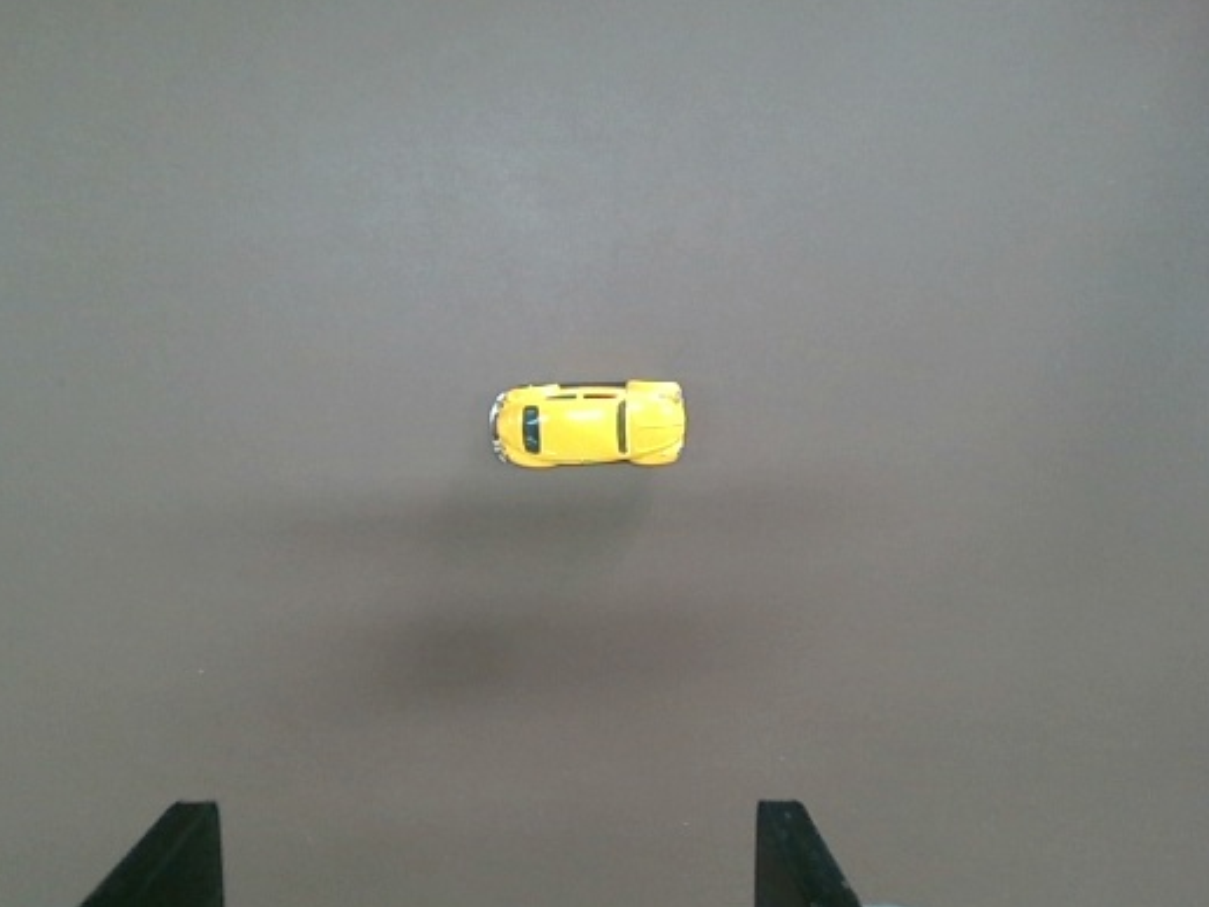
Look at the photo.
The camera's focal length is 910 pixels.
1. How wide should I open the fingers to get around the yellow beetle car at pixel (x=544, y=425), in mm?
43
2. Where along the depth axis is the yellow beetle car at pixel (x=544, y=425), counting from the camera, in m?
0.493
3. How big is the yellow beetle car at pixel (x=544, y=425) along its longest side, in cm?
10.8
